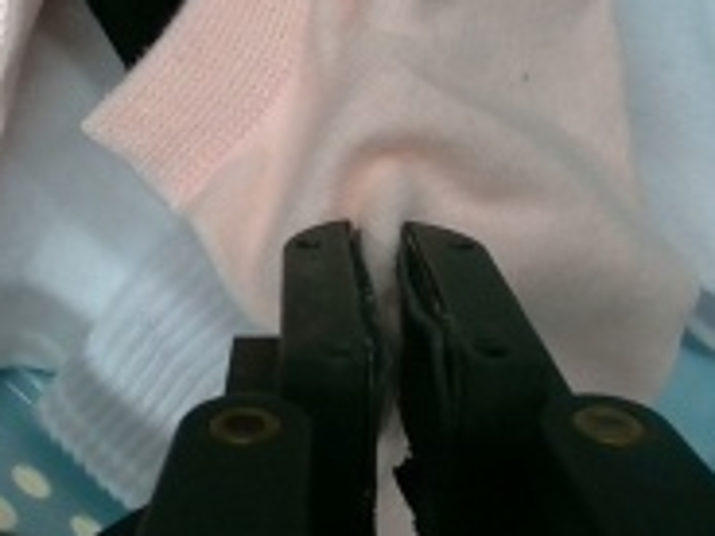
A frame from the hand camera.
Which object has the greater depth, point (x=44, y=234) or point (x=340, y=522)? That would be point (x=44, y=234).
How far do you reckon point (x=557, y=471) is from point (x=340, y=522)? I get 2.3 cm.
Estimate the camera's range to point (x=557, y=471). I'd say 6.9 cm.
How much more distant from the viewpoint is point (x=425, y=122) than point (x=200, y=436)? Something like 4.2 cm.
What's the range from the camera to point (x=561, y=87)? 12.6 cm from the camera.
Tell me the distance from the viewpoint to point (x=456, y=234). That's 10.8 cm.
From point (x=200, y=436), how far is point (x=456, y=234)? About 4.9 cm, straight-line.
